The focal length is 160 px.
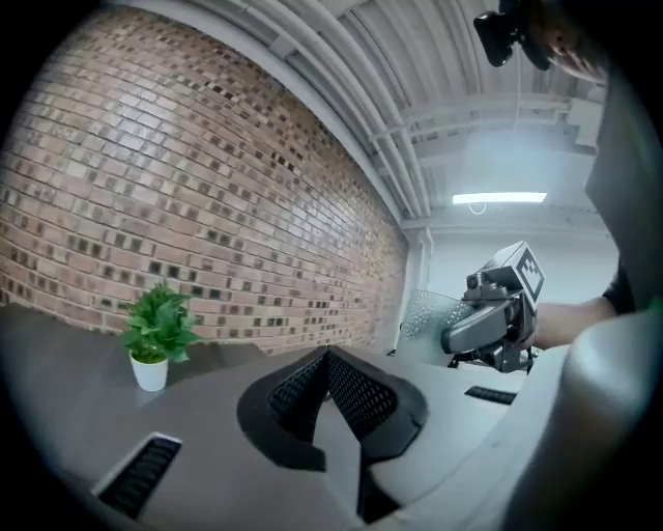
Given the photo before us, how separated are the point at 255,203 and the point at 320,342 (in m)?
1.039

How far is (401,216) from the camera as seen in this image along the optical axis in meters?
2.574

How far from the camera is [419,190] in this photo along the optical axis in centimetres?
177.9

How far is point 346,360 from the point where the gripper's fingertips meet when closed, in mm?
24

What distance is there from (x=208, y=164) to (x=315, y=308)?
3.330 ft

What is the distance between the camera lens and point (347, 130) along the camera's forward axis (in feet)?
4.068

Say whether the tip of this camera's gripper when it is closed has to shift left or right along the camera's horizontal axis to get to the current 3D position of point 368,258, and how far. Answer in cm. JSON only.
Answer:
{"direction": "right", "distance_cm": 40.0}

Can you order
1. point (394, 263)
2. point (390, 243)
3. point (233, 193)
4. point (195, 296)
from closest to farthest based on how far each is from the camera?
point (195, 296) → point (233, 193) → point (390, 243) → point (394, 263)

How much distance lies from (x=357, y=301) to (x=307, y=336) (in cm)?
68.2

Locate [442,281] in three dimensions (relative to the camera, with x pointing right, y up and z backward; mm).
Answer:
(2038, -284, -2470)

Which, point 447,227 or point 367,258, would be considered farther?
point 447,227

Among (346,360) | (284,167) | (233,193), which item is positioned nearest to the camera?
(346,360)

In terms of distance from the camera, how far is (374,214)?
5.607 ft

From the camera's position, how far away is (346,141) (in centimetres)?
123.3

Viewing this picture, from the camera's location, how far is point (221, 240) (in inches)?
23.24

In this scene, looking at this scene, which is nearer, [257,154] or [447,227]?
[257,154]

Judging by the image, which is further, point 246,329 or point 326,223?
point 326,223

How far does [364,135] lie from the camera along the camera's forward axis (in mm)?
1446

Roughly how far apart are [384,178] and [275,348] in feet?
7.442

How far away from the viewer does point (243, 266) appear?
0.680 m

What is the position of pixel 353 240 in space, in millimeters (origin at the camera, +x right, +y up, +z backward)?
(215, 234, -1398)

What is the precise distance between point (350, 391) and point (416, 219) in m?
2.863

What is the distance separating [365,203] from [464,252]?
2.289 metres

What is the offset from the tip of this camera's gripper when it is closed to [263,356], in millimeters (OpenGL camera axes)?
(-309, -357, -513)

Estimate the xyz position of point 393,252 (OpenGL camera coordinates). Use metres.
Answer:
(0.965, 0.204, -2.295)

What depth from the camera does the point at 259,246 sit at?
2.405ft

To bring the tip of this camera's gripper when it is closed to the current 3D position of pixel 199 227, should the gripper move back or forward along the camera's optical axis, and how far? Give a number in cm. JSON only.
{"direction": "forward", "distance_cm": 40.6}
